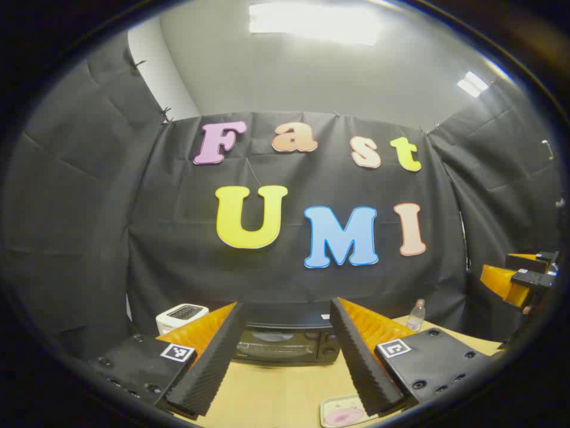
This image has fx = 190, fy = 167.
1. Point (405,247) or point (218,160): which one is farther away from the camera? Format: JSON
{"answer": "point (218,160)"}
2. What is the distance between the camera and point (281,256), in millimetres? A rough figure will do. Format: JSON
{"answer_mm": 840}
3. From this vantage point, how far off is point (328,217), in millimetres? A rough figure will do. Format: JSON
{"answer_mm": 903}
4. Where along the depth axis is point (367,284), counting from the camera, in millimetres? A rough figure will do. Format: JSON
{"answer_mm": 809}
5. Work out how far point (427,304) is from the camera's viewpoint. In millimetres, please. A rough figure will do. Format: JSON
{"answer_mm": 736}
